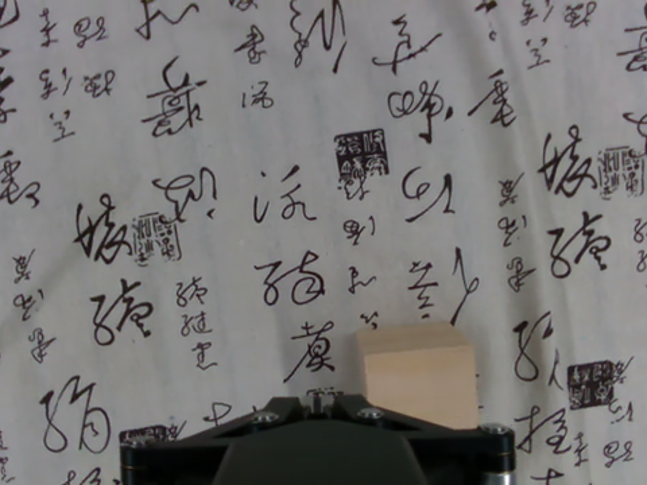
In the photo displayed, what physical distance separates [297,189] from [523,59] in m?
0.157

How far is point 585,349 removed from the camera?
15.25 inches

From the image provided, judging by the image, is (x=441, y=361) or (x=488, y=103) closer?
(x=441, y=361)

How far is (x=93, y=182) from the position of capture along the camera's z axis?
0.369 metres

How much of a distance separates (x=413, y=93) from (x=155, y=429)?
26.3 cm

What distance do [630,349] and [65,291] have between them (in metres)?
0.358

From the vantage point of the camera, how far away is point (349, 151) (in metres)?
0.373

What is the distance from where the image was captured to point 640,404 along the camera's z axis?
393mm

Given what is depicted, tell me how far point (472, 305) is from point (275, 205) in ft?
0.455

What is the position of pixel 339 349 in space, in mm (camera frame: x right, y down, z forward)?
(10, 68, 385)

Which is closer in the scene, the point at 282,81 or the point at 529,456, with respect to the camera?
the point at 282,81

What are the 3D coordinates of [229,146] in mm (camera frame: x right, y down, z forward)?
(-57, -59, 370)

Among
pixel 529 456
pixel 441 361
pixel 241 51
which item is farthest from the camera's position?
pixel 529 456

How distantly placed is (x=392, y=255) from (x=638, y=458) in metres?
0.210

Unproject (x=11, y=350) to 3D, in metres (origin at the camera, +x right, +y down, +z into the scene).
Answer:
(-0.194, 0.068, 0.379)

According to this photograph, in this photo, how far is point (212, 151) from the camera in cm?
37.0

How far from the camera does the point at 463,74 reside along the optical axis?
0.369 m

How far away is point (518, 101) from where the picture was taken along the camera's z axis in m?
0.371

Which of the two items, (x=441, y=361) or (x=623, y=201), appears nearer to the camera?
(x=441, y=361)

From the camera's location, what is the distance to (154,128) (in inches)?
14.48

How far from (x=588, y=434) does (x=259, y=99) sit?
298 millimetres

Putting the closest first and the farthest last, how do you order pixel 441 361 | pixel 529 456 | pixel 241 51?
pixel 441 361
pixel 241 51
pixel 529 456

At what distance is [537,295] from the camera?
382 millimetres
